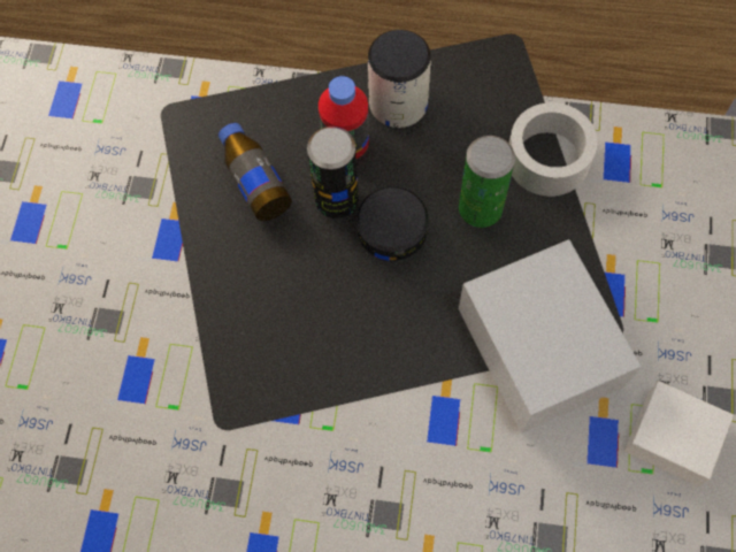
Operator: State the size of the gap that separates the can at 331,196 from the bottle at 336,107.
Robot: approx. 1.1in
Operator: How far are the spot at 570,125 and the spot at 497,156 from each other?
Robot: approx. 7.0in
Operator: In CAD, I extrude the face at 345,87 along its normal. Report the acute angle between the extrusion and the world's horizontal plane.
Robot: approx. 90°
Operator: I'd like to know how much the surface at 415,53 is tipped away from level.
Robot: approx. 0°
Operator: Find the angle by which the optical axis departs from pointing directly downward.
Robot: approx. 22°
